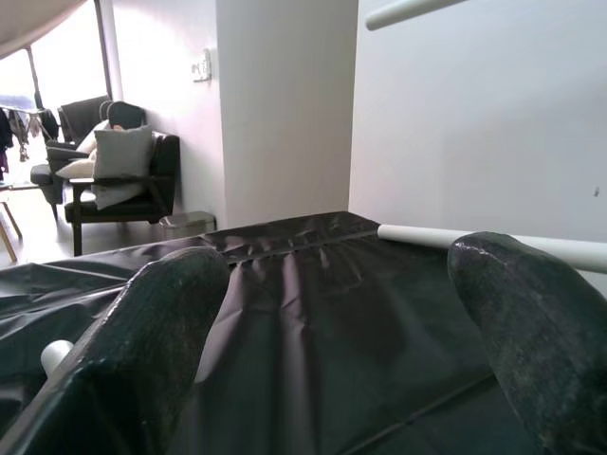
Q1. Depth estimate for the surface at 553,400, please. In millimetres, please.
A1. Close to 63mm.

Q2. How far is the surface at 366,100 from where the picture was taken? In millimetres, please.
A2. I'd estimate 826mm.

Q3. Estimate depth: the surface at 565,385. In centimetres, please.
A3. Roughly 6.1cm from the viewpoint.

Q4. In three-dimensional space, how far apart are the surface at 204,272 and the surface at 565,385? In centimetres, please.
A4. My estimate is 7.1cm.

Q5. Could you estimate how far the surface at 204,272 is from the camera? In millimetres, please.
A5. Maybe 88mm.

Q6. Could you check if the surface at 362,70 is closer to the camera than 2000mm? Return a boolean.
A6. true

